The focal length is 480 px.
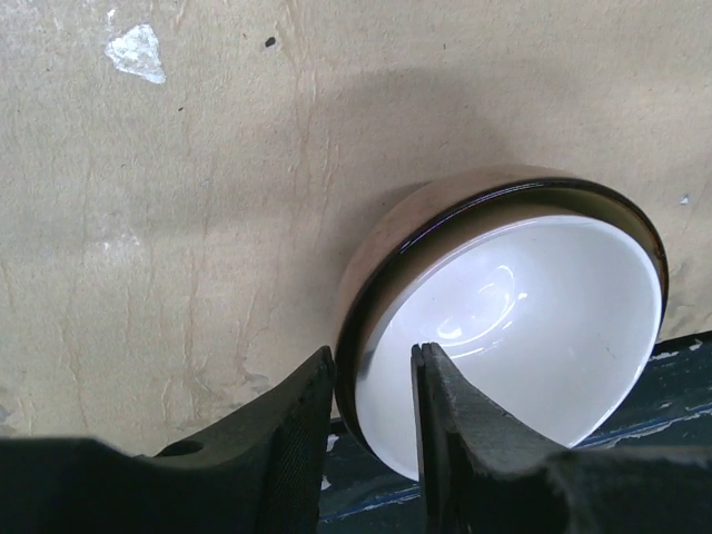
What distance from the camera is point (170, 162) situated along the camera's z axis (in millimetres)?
180

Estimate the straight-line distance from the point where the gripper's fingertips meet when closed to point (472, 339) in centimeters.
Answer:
6.0

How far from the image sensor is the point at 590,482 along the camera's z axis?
31 millimetres

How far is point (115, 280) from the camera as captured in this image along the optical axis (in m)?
0.197

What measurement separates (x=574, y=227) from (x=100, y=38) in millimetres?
162

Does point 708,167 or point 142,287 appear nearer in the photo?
point 142,287

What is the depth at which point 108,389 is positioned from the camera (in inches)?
8.68

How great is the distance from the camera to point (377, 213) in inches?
8.04

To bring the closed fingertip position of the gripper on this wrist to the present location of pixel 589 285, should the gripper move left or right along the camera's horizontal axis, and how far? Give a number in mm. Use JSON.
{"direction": "right", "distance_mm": 77}

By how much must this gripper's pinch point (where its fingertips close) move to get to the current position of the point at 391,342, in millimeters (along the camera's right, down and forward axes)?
(5, 0, 23)

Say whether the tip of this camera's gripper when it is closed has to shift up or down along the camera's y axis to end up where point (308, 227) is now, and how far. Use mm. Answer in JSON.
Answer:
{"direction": "up", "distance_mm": 43}

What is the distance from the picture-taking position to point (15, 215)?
17.9cm

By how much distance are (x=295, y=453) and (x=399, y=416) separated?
0.257 ft

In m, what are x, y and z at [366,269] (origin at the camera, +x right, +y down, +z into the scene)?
(0.004, 0.001, 0.146)

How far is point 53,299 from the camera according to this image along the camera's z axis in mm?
196

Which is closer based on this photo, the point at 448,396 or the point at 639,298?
the point at 448,396

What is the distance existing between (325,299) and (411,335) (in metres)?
0.052

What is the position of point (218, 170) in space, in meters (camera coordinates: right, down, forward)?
(-0.050, -0.036, 0.184)

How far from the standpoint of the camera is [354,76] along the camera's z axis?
176mm

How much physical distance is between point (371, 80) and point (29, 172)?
4.80 inches

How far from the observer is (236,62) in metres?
0.168

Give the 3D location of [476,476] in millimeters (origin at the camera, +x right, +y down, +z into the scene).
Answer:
(14, 24, 54)

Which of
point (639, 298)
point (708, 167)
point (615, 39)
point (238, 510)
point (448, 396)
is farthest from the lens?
point (708, 167)

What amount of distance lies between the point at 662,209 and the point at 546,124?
0.294 feet

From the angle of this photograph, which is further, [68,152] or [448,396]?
[68,152]

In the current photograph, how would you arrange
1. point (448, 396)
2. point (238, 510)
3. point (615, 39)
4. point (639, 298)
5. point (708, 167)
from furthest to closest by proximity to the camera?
point (708, 167), point (615, 39), point (639, 298), point (448, 396), point (238, 510)

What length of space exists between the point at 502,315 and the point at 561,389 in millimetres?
39
